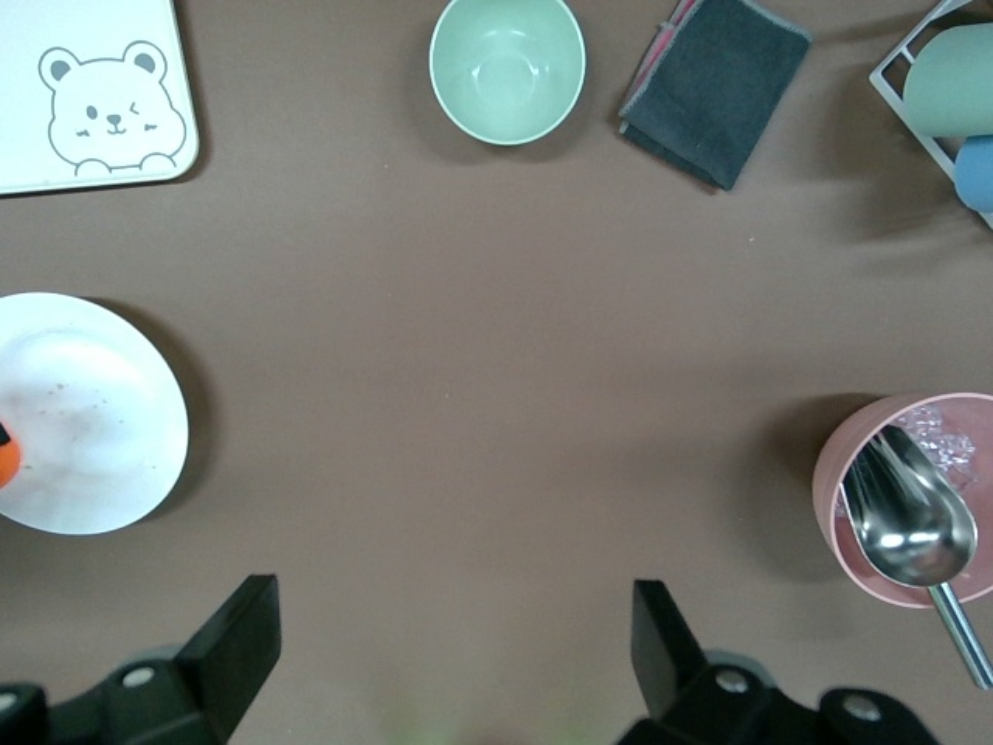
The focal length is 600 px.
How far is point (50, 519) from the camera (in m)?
0.556
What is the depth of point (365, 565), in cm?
60.7
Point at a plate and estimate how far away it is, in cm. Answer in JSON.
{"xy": [90, 396], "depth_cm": 55.5}
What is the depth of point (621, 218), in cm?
53.7
